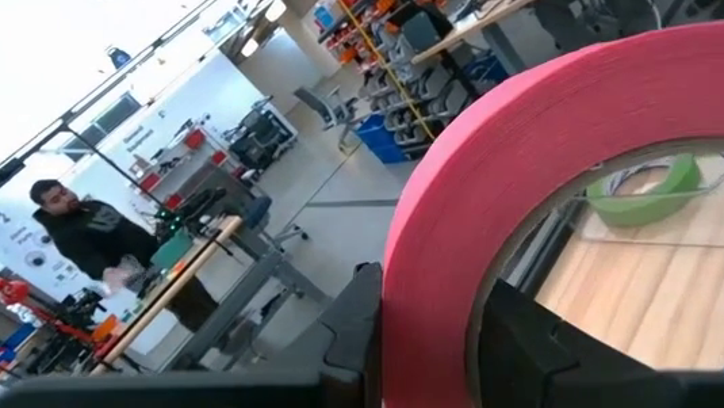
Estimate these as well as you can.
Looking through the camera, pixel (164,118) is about 440.9 centimetres away.
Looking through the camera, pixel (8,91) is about 377.8 centimetres away.
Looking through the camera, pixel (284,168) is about 494.2 centimetres away.
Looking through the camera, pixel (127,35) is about 431.1 centimetres away.
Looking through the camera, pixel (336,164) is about 512.0 centimetres away.
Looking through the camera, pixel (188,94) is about 454.1 centimetres away.
